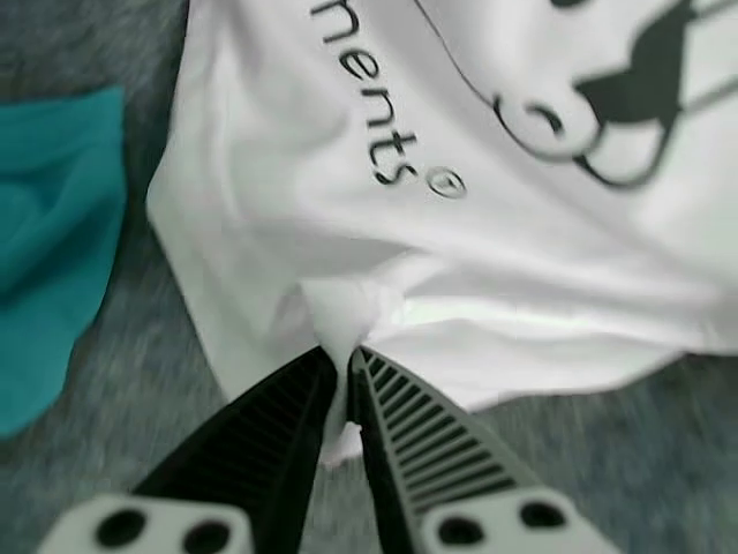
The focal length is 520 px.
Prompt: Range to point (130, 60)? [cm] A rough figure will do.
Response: 17 cm

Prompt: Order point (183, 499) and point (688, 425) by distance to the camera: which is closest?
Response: point (183, 499)

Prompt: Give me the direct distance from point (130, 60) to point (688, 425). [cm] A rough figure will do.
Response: 22 cm

